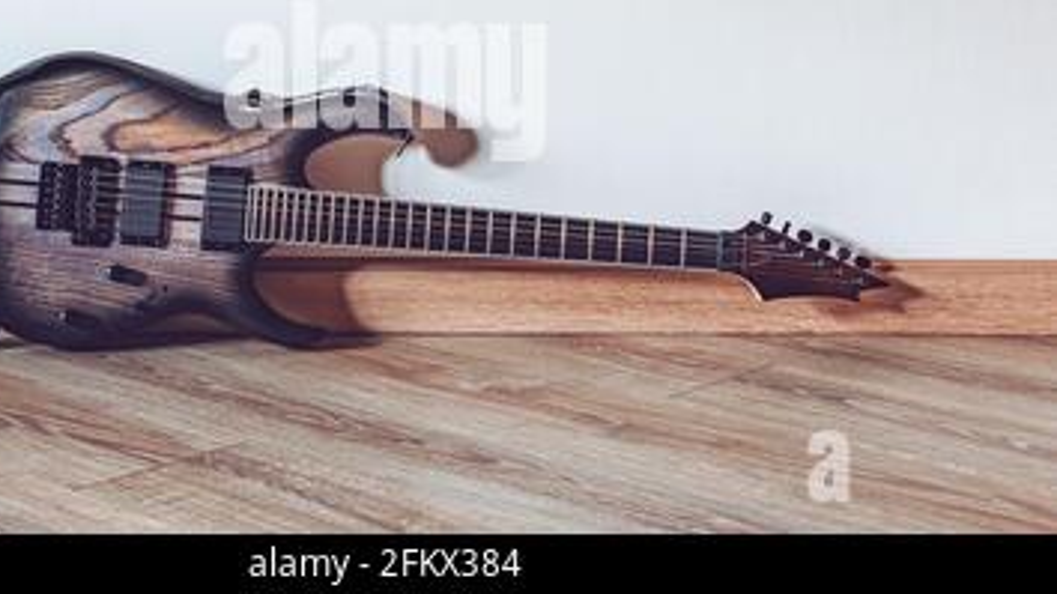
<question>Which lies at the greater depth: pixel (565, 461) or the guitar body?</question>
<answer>guitar body</answer>
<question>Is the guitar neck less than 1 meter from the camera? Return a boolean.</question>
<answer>False</answer>
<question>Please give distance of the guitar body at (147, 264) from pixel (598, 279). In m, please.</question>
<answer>0.48</answer>
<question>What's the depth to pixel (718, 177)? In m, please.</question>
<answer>2.32</answer>
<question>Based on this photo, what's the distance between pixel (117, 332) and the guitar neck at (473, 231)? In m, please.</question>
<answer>0.38</answer>
